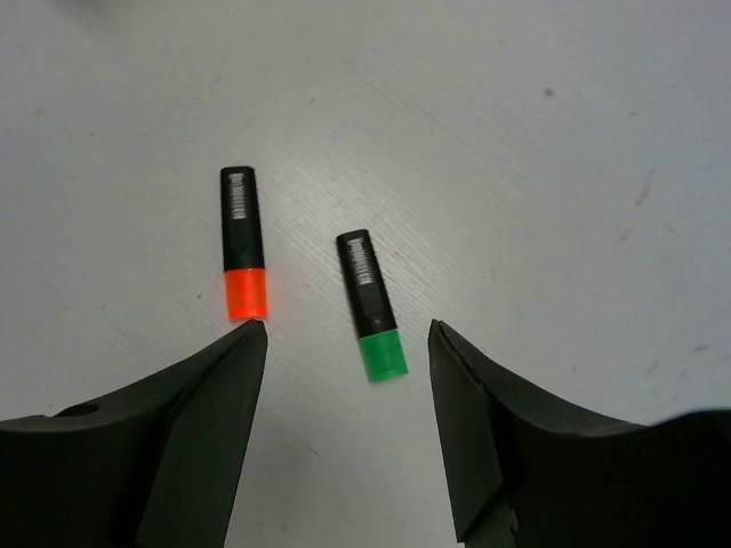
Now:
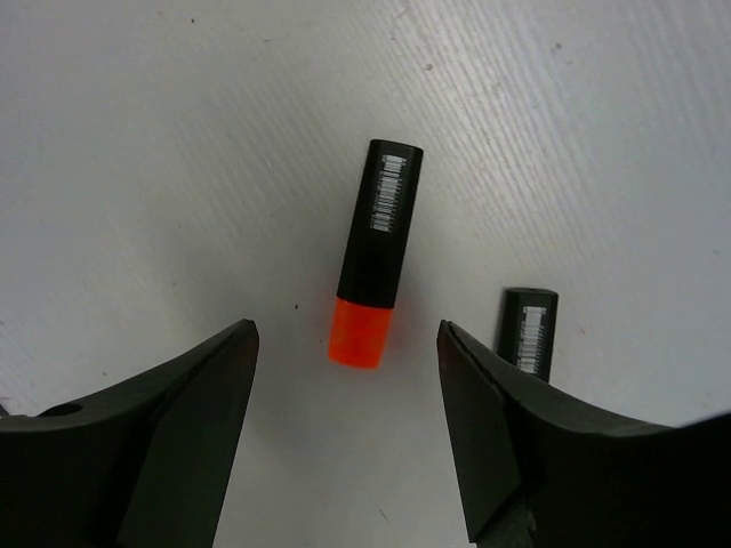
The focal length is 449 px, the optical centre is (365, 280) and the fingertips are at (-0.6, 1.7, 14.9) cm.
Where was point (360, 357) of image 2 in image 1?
[251, 309]
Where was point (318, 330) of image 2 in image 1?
[219, 308]
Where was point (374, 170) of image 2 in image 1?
[225, 186]
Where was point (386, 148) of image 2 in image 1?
[230, 171]
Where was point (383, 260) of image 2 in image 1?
[247, 237]
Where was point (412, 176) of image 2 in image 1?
[251, 183]
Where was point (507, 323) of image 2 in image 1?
[343, 257]
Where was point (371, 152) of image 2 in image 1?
[222, 177]
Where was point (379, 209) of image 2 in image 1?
[235, 206]
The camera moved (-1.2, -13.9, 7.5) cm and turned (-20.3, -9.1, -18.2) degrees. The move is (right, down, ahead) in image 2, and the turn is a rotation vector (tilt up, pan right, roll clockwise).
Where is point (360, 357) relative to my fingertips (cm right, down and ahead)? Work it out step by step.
Match in image 1: (251, 309)
Lens distortion: small
Corrected for the turn = (251, 309) rotated by (20.3, 9.1, 18.2) degrees = (343, 122)
Shift in y = 122 - 357 = -235 px
Pixels from centre = 122 - 280 = -158 px
Depth = (focal length × move down - pixels from centre × move ahead) / shift = (449 × (-13.9) - (-158) × 7.5) / (-235) = (-6241.1 - (-1185)) / (-235) = -5056.1 / (-235) = 21.5 cm
Right of the camera = (x - centre x) × depth / focal length = (360 - 365) × 21.5 / 449 = -0.2 cm
Down from the camera = (y - centre y) × depth / focal length = (357 - 280) × 21.5 / 449 = 3.7 cm
Offset = (right, down, depth) - fingertips = (-0.2, 3.7, 21.5) - (-0.6, 1.7, 14.9) = (0.4, 2.0, 6.6) cm
If I closed now, would that point be between the fingertips? no
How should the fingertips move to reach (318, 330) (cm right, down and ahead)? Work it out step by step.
Match in image 1: (219, 308)
Lens distortion: small
Corrected for the turn = (219, 308) rotated by (20.3, 9.1, 18.2) degrees = (312, 112)
Shift in y = 112 - 330 = -218 px
Pixels from centre = 112 - 280 = -168 px
Depth = (focal length × move down - pixels from centre × move ahead) / shift = (449 × (-13.9) - (-168) × 7.5) / (-218) = (-6241.1 - (-1260)) / (-218) = -4981.1 / (-218) = 22.8 cm
Right of the camera = (x - centre x) × depth / focal length = (318 - 365) × 22.8 / 449 = -2.4 cm
Down from the camera = (y - centre y) × depth / focal length = (330 - 280) × 22.8 / 449 = 2.5 cm
Offset = (right, down, depth) - fingertips = (-2.4, 2.5, 22.8) - (-0.6, 1.7, 14.9) = (-1.8, 0.8, 7.9) cm
If I closed now, would that point be between the fingertips? no
